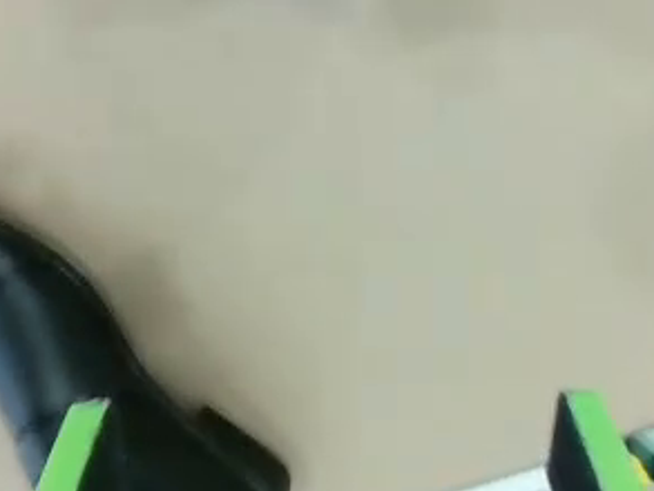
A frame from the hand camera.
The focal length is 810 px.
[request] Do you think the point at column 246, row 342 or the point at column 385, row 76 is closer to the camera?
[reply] the point at column 385, row 76
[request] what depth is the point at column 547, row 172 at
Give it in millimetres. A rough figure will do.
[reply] 332 mm
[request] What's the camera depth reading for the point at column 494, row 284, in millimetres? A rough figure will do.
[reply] 365 mm
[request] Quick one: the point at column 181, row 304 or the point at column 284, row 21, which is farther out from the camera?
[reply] the point at column 181, row 304
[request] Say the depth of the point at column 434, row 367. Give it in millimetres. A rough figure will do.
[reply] 396 mm
